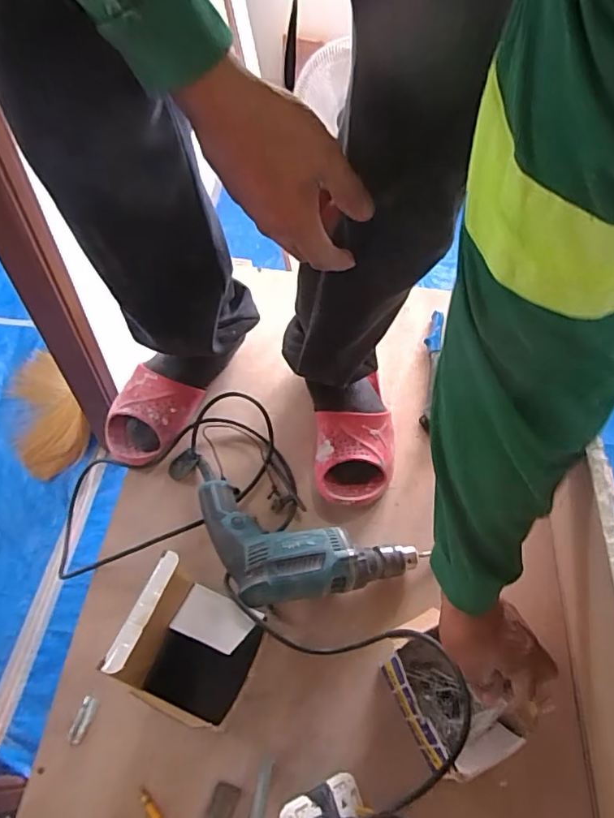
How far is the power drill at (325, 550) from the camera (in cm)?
64.2
